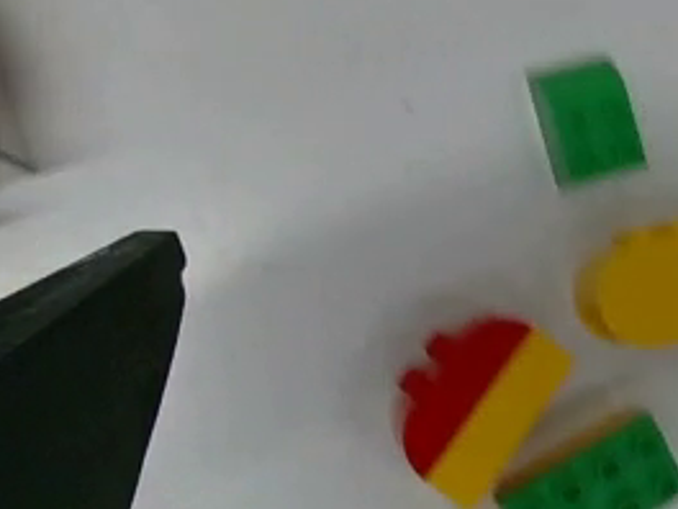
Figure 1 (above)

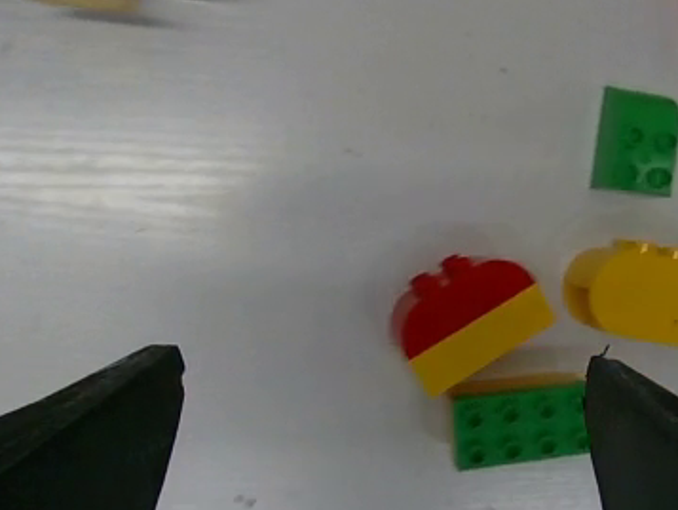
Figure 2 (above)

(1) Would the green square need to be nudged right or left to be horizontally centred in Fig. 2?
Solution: Left.
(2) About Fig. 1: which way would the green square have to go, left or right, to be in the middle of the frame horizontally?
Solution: Left.
